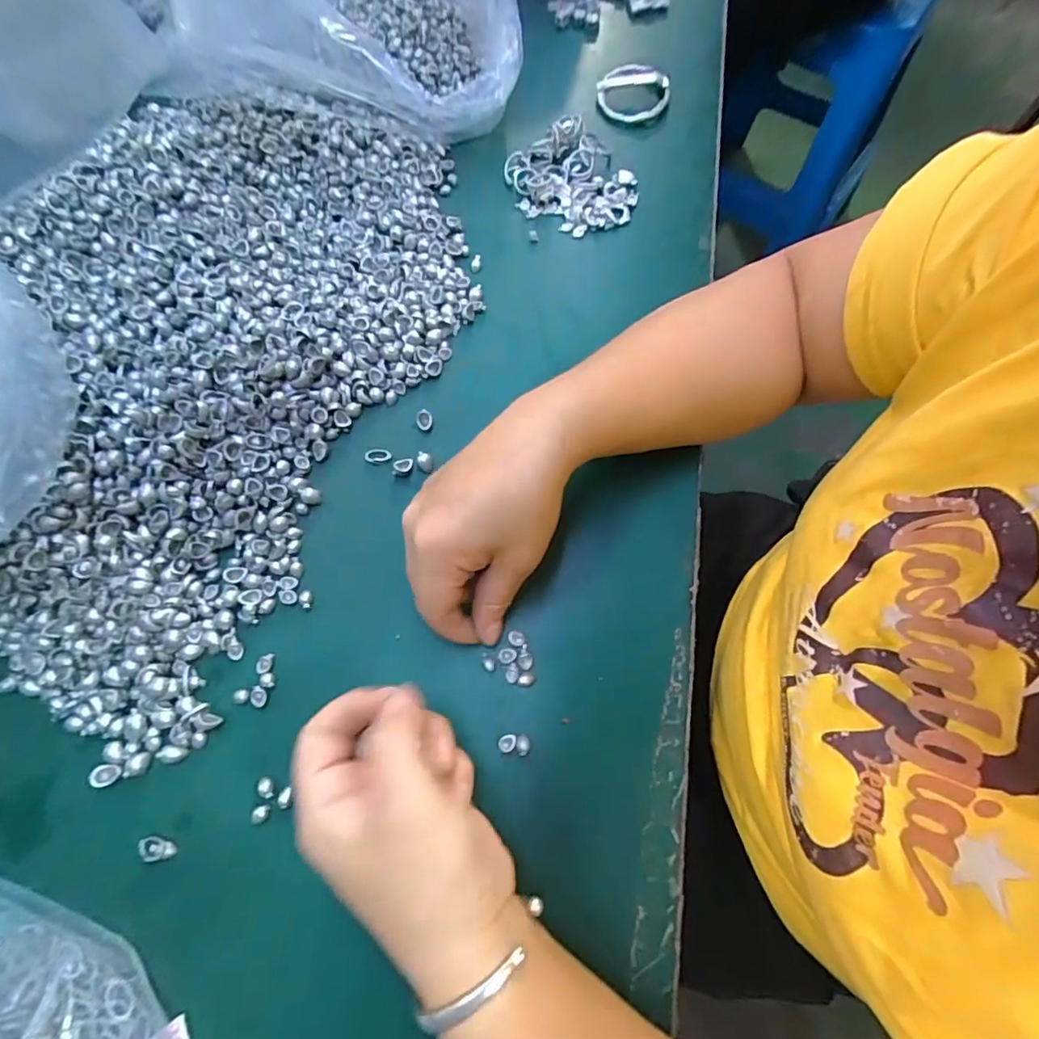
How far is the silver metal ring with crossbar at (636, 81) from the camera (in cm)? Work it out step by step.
Endpoints: (595, 95), (670, 95)
Physical size ≈ 6.3 cm
Size in pixels = 670 - 595 = 75 px
Focal length ≈ 530 px
Distance from the camera = focal length * physical size / size in pixels = 530 * 6.3 / 75 = 44.5 cm
